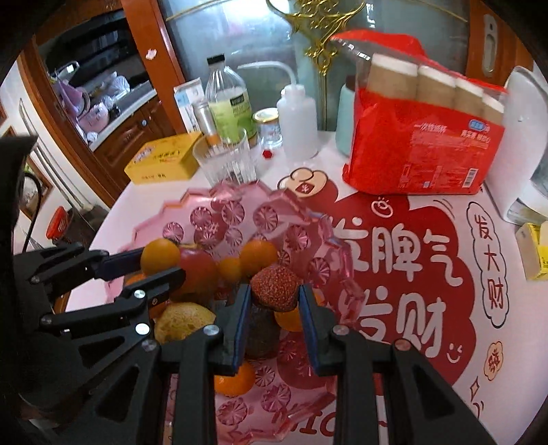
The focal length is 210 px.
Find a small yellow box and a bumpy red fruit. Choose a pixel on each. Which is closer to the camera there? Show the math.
Small yellow box: pixel (168, 158), depth ≈ 33.9 cm
Bumpy red fruit: pixel (274, 284), depth ≈ 11.5 cm
Depths: 11.5 < 33.9
Answer: bumpy red fruit
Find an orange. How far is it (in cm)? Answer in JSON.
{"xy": [160, 255], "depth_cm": 14.1}
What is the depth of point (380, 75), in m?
0.15
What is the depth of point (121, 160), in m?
0.95
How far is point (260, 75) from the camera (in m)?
0.33
